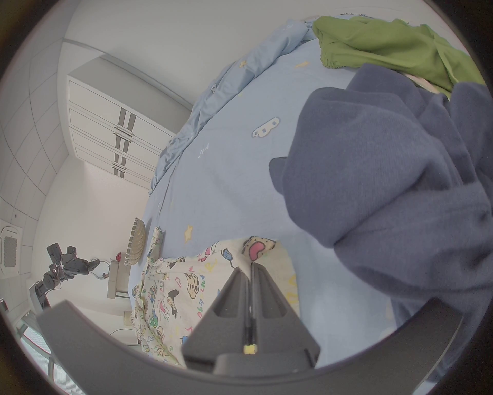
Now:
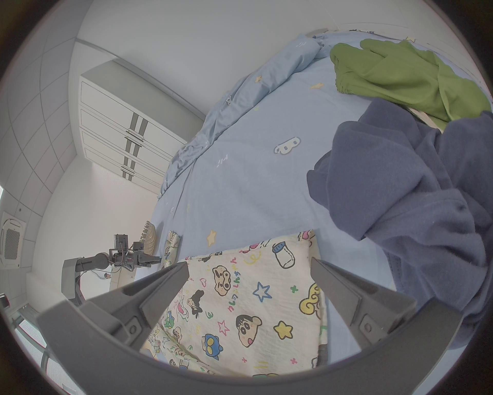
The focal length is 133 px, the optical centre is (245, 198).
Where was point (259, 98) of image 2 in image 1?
[243, 84]
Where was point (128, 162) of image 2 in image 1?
[118, 158]
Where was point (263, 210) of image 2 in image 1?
[236, 201]
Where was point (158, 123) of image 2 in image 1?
[147, 117]
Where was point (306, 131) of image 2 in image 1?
[287, 109]
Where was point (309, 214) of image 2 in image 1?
[284, 204]
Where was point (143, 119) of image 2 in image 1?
[131, 114]
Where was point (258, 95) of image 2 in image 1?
[243, 80]
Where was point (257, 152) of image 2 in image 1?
[235, 138]
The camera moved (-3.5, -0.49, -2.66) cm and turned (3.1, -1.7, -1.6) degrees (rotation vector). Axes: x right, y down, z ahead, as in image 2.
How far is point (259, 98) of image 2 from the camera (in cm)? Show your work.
In image 1: (243, 84)
Lens distortion: too large to triangulate
Depth by eye ~ 43.2 cm
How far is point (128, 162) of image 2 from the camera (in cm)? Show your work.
In image 1: (118, 158)
Lens distortion: too large to triangulate
Depth by eye ~ 147.9 cm
